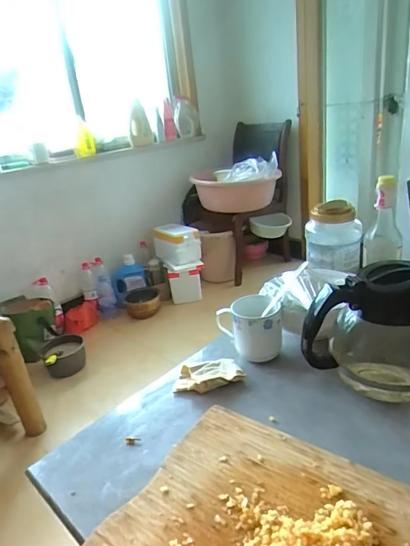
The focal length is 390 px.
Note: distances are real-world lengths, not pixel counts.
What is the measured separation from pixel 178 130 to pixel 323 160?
0.90 metres

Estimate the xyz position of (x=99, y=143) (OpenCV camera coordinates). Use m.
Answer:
(-0.554, -0.678, 2.062)

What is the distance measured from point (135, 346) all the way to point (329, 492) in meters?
1.51

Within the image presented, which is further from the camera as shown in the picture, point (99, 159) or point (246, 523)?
point (99, 159)

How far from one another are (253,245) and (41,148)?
4.314 ft

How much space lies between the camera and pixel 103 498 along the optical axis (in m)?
0.45

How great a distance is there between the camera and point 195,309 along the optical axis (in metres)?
2.13

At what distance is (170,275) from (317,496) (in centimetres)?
171.2

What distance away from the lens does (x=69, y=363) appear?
1626mm

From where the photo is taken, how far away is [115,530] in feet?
1.29

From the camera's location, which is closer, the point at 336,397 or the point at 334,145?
the point at 336,397

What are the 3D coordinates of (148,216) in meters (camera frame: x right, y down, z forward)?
(-0.303, -0.307, 2.126)

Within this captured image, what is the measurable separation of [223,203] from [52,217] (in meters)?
0.86

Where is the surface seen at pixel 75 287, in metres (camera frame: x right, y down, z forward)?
(-0.660, 0.072, 2.016)

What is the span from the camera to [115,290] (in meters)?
2.10

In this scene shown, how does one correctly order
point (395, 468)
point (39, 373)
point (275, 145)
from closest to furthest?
point (395, 468) < point (39, 373) < point (275, 145)

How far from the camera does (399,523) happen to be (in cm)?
36.5

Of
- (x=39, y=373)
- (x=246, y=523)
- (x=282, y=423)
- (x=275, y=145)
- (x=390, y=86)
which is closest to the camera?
(x=246, y=523)

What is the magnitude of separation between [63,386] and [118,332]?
40.0cm

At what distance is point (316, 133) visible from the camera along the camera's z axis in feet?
7.80

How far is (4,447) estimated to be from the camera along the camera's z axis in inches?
52.49

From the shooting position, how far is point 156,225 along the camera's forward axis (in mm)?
2198

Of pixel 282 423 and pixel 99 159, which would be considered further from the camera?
pixel 99 159
